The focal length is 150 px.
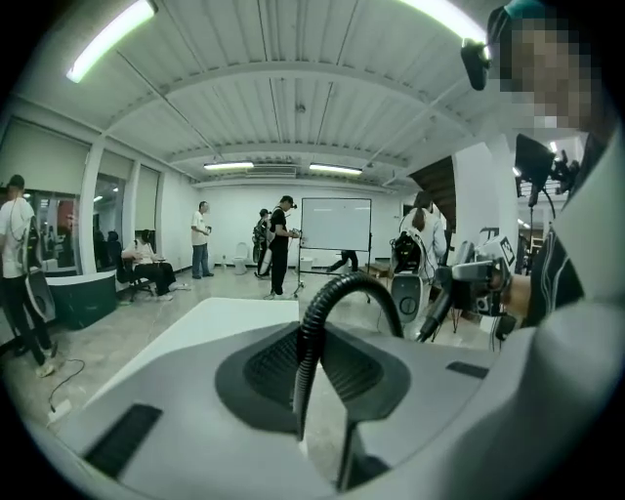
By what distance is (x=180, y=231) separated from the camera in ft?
10.088

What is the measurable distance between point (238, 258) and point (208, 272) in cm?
82.4

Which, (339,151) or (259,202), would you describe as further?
(259,202)

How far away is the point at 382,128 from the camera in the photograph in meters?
1.810

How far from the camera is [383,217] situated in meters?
4.239

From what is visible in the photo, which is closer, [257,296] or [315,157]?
[257,296]

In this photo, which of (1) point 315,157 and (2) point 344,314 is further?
(1) point 315,157

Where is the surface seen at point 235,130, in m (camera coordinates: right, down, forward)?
(-1.254, -2.018, 1.930)

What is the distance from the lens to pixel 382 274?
11.200ft

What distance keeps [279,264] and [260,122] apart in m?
2.257

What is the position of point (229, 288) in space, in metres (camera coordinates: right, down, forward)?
(-1.510, 0.745, 2.533)

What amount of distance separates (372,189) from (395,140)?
5.967 feet

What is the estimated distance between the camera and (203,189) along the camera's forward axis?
3.691m

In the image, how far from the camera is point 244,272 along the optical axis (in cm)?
351.8

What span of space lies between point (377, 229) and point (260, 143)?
382.2 cm

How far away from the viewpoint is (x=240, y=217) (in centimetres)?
390.6

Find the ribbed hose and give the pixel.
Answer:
(305,352)

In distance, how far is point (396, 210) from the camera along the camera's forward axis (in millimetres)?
4269
